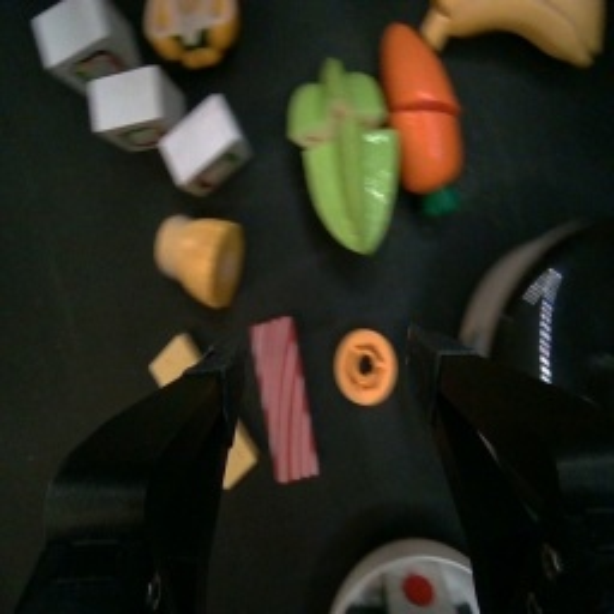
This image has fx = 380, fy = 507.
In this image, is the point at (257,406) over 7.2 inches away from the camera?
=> yes
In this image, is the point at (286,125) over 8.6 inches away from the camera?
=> yes
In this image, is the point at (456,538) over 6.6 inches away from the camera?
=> yes
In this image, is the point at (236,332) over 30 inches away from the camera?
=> no
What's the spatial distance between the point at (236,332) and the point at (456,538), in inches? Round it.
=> 8 inches
